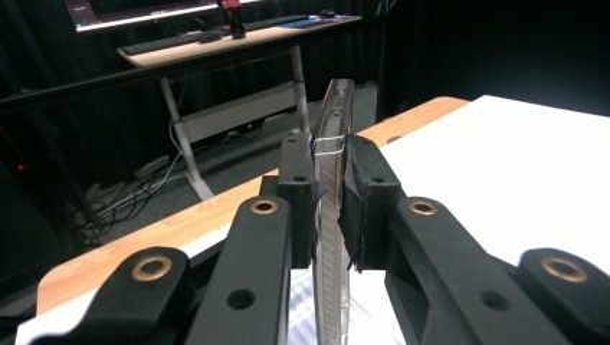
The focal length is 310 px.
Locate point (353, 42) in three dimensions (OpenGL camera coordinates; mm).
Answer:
(398, 1030, -2469)

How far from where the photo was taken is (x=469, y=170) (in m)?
0.423

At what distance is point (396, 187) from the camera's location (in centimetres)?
8.2

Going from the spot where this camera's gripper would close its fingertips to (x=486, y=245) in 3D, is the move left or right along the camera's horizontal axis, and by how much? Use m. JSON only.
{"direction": "right", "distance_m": 0.172}

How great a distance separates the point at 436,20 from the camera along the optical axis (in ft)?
4.450

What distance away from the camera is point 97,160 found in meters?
1.715

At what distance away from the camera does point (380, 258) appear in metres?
0.088

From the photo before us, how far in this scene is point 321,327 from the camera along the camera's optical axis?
0.119m

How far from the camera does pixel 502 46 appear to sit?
1.148 meters

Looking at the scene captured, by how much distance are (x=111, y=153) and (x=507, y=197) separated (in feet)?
6.297

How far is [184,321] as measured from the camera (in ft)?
0.195

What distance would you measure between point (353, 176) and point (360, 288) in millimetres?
216

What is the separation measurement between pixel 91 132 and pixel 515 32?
1.990 metres

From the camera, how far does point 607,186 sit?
1.196 feet

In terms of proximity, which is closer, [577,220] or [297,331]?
[297,331]

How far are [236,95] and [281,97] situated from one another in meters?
0.374

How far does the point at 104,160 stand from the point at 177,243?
5.488ft

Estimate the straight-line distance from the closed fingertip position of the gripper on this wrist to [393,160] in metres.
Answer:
0.375

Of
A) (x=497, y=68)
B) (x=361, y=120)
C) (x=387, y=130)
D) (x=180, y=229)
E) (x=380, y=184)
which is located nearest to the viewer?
(x=380, y=184)

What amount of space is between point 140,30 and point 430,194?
1550 millimetres

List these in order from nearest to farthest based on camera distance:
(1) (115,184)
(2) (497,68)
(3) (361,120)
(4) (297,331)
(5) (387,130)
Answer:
(4) (297,331) < (5) (387,130) < (2) (497,68) < (1) (115,184) < (3) (361,120)

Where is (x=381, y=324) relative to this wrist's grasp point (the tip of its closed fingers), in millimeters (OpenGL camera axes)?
(52, -115, -135)

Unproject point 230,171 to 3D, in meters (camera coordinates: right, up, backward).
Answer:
(-0.414, 0.000, -1.787)

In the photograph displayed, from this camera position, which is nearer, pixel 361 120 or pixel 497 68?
pixel 497 68

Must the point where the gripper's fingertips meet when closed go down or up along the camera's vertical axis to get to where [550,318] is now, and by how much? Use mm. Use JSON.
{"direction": "down", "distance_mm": 20}

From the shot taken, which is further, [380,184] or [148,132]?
[148,132]

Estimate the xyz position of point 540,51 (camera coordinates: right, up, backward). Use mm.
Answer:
(803, 409, -1044)
